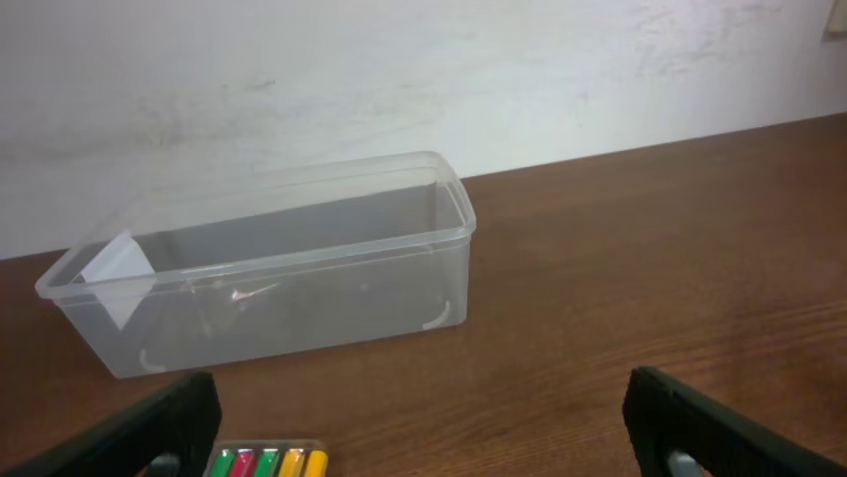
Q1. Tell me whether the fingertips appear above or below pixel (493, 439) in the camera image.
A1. Above

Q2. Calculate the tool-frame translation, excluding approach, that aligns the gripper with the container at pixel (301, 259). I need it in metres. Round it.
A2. 0.09 metres left, 0.07 metres down

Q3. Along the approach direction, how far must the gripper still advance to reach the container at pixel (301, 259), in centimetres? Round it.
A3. Approx. 19 centimetres

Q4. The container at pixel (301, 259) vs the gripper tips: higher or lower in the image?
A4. Higher

